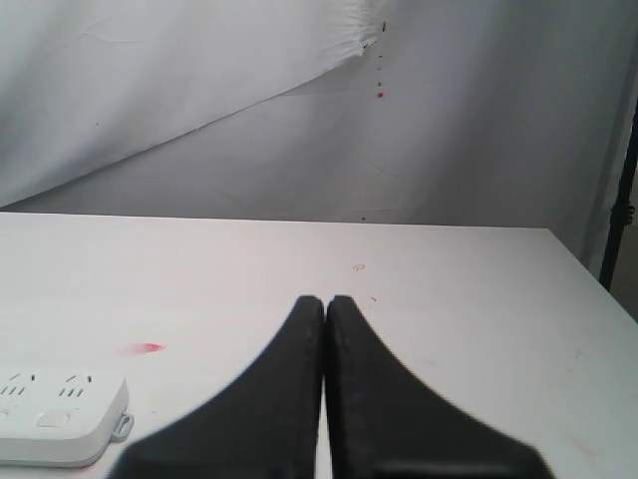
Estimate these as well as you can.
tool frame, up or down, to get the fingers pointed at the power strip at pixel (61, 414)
Down
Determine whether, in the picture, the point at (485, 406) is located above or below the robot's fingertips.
Below
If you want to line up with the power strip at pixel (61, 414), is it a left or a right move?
Left
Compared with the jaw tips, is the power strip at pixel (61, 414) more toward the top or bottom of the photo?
Bottom
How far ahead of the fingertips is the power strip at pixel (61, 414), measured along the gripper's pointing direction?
Approximately 0.171 meters
